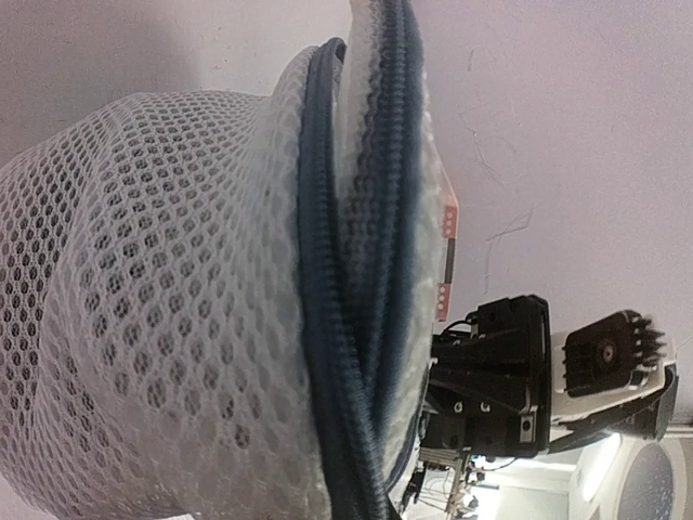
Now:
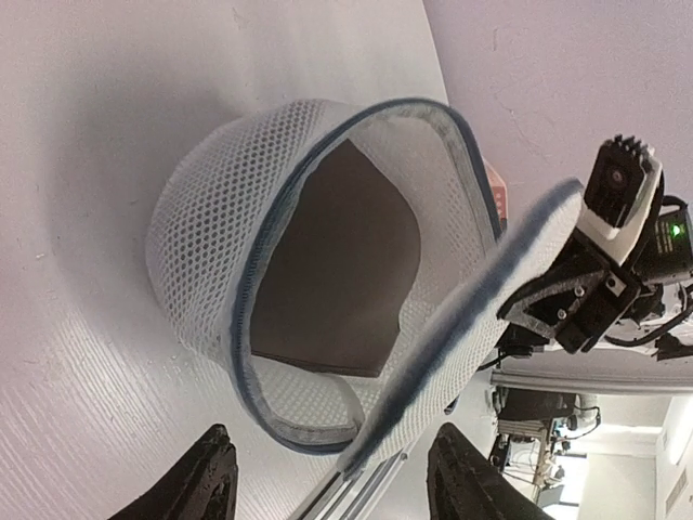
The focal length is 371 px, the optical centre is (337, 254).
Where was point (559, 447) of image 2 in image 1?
[473, 478]
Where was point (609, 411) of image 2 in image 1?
hidden
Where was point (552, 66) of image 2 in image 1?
[523, 95]
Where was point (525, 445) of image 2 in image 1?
[439, 473]
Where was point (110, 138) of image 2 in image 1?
[61, 38]
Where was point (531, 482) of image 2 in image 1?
[444, 510]
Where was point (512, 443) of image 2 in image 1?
[427, 470]
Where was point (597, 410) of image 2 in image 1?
hidden
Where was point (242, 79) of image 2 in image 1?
[219, 22]
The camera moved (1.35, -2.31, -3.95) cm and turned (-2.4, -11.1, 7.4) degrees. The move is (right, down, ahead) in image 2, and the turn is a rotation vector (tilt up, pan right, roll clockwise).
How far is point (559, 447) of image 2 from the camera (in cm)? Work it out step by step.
Same point in image 1: (473, 478)
Lens distortion: too large to triangulate
Estimated depth ≈ 258.5 cm
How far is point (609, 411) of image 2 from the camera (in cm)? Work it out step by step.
Same point in image 1: hidden, so can't triangulate
Estimated depth ≈ 353.3 cm
